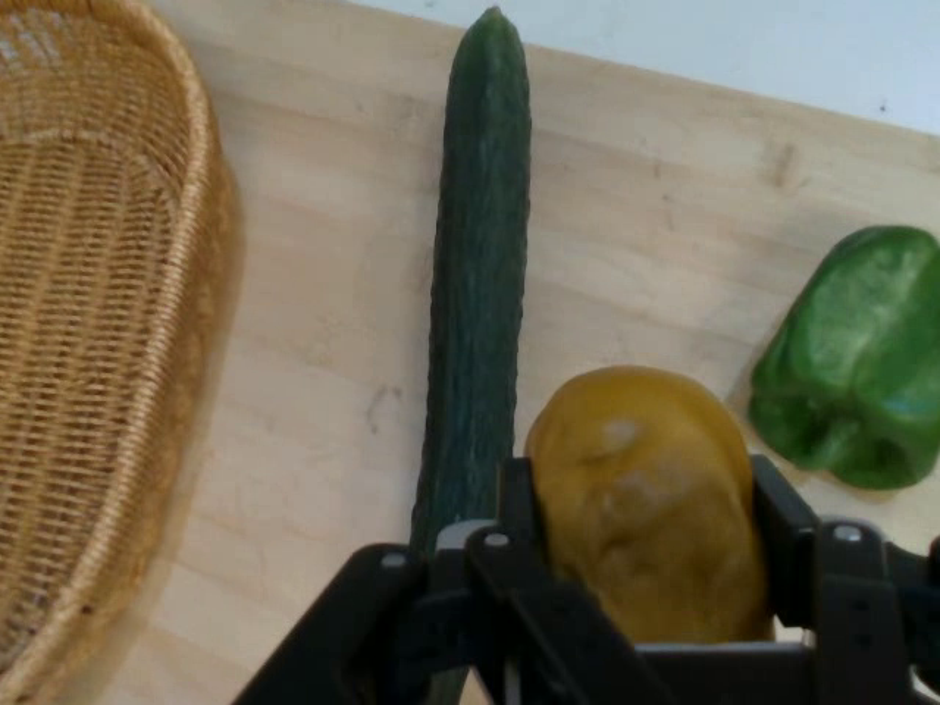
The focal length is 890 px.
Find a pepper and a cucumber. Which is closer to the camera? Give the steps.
Pepper: at (846, 375), depth: about 28.9 cm
Cucumber: at (478, 285), depth: about 34.8 cm
Depths: 28.9 < 34.8
Closer: pepper
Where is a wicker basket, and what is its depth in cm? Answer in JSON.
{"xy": [115, 184], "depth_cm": 43.5}
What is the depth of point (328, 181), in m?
0.422
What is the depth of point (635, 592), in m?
0.153
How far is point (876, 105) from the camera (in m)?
0.389
